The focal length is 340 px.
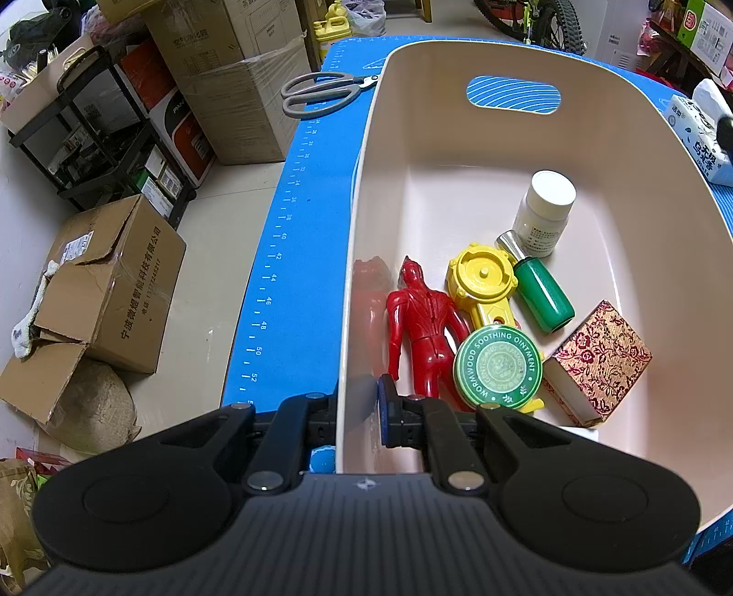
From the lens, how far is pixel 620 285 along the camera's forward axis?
21.6cm

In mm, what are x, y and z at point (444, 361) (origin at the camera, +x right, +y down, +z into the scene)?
(44, 36, 191)

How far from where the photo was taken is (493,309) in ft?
0.67

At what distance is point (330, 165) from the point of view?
1.011 feet

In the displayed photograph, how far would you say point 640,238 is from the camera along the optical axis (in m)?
0.20

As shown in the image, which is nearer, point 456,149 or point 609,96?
point 609,96

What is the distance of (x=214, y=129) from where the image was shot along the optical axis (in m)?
0.87

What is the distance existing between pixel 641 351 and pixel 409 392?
152 mm

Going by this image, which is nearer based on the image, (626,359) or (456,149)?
(626,359)

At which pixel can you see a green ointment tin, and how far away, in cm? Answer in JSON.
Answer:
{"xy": [499, 365], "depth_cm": 16.8}

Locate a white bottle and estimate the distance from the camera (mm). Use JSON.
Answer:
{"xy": [544, 209], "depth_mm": 194}

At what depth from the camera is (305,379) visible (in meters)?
0.22

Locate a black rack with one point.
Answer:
(101,137)

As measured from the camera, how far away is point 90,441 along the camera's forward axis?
538 millimetres

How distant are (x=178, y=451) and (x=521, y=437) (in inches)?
3.26

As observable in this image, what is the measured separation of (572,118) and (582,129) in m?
0.01

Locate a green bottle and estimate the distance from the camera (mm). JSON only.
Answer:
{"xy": [541, 293], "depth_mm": 205}

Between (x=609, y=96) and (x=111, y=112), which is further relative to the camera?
(x=111, y=112)

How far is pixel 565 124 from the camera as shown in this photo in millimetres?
229

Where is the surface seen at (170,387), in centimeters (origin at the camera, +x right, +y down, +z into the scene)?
(-47.7, 21.3, 70.4)

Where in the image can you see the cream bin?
[366,193]

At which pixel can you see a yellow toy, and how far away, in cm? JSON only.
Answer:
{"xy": [481, 282], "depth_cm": 21.0}

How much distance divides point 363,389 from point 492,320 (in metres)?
0.11
